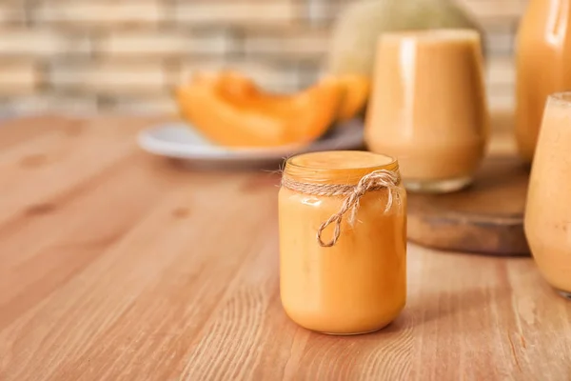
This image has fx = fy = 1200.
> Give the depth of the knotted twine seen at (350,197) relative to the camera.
65.6cm
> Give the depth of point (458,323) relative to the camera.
68.9cm
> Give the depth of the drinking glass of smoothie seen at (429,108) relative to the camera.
84.9cm
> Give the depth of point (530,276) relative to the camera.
75.1cm
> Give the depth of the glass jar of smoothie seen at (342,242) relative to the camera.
66.5cm
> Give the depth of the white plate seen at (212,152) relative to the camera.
100.9cm
